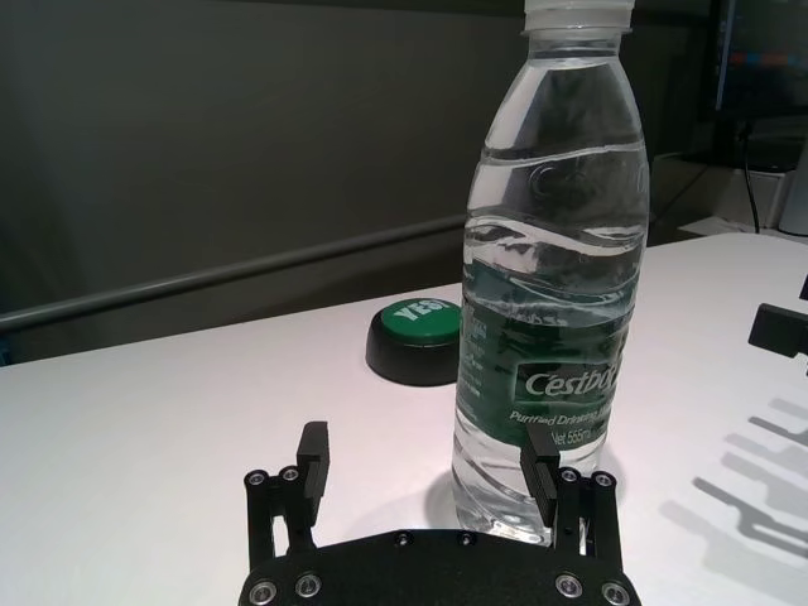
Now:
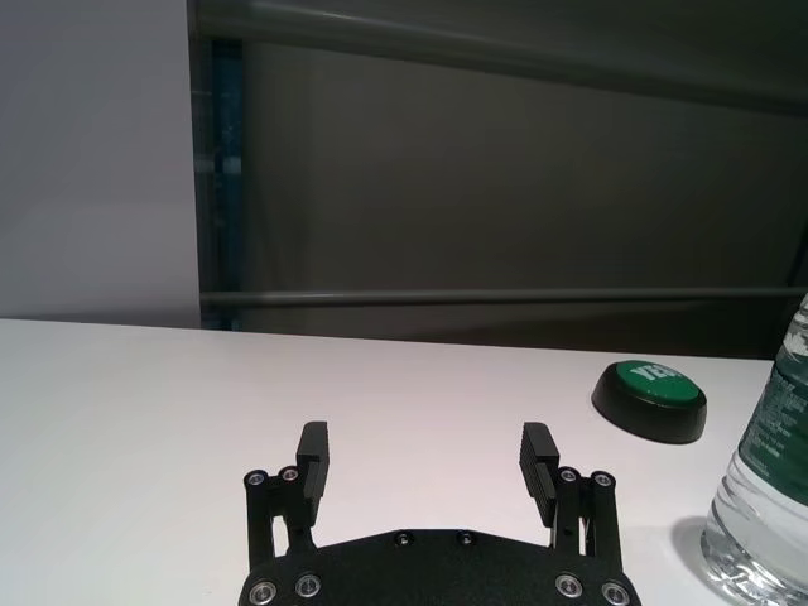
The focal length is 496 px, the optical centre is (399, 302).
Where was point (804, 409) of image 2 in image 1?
[487, 335]
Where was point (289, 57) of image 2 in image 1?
out of view
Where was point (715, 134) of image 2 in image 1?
[495, 50]
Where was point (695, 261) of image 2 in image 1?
hidden
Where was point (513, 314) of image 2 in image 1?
[339, 270]
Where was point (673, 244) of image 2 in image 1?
hidden
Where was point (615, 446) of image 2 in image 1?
[382, 404]
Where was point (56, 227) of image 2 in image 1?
out of view
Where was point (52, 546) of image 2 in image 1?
out of view
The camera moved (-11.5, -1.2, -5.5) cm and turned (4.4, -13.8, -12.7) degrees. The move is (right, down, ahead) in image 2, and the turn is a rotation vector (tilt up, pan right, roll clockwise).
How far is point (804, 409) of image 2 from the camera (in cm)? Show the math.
Same point in image 1: (487, 335)
Lens distortion: small
Corrected for the turn = (487, 335) rotated by (-4.4, 13.8, 12.7) degrees = (604, 412)
Shift in x = 604 - 804 = -200 px
Pixels from centre = 604 - 399 = 205 px
Depth = (focal length * move right - pixels from centre * move ahead) / shift = (496 * (-11.5) - 205 * (-5.5)) / (-200) = (-5704 - (-1127.5)) / (-200) = -4576.5 / (-200) = 22.9 cm
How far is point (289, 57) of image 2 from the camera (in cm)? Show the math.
Same point in image 1: out of view, so can't triangulate
Estimated depth ≈ 77.6 cm
